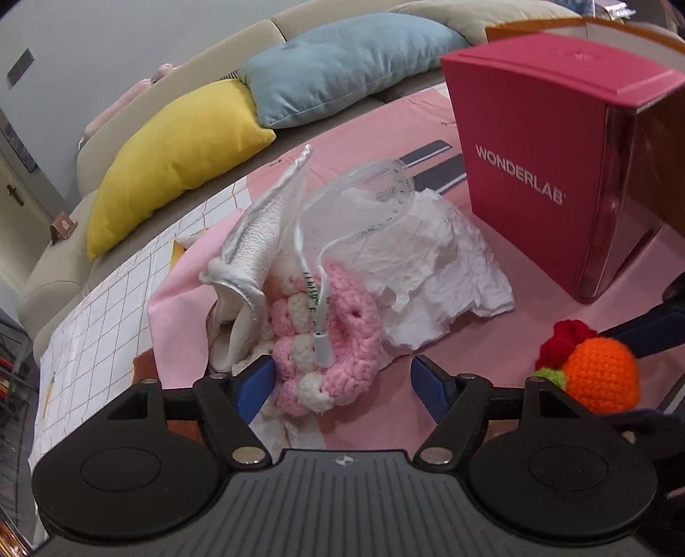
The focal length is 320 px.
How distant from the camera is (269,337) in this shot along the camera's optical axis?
15.7 centimetres

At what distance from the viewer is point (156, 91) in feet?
2.878

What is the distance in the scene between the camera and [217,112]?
0.448m

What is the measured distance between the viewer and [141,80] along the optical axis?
911 mm

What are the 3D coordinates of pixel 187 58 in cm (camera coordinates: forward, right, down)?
(92.9, -64.3, -92.9)

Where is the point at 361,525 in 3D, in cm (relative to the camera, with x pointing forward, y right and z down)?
(4.2, 0.3, 3.9)

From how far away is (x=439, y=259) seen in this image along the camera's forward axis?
174mm

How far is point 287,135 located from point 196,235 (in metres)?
0.309

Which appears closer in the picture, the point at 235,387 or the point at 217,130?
the point at 235,387

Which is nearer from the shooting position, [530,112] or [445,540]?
[445,540]

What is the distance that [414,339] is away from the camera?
0.163 metres

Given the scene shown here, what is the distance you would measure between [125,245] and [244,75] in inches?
17.34

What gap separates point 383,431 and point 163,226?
493 millimetres

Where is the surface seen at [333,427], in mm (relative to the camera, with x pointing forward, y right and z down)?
(161, -6, 76)

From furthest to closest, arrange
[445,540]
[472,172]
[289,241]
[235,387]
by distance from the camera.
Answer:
[472,172] → [289,241] → [235,387] → [445,540]

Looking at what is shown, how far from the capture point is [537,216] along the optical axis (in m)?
0.150

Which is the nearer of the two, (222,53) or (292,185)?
(292,185)

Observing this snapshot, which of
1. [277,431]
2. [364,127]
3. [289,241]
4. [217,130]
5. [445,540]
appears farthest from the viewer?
[217,130]

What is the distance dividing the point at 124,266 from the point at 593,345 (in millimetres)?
572

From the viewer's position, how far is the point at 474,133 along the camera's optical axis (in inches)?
6.34

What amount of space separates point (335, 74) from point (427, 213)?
380mm

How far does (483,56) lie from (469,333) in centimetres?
15.1

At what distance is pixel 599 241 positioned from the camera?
116mm
